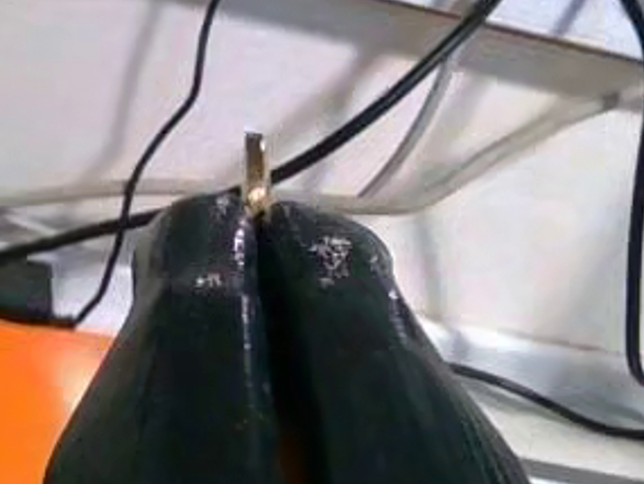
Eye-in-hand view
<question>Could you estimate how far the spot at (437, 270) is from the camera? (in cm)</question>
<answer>About 53.4cm from the camera.</answer>
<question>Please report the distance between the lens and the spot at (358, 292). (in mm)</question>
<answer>Roughly 79mm.</answer>
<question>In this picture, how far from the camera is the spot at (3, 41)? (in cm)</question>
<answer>Its depth is about 43.3cm.</answer>
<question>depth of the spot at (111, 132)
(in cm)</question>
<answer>It's about 45.9cm away.</answer>
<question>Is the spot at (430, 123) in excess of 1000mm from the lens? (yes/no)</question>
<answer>no</answer>
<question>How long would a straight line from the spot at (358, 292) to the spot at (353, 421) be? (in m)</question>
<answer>Around 0.015m.</answer>
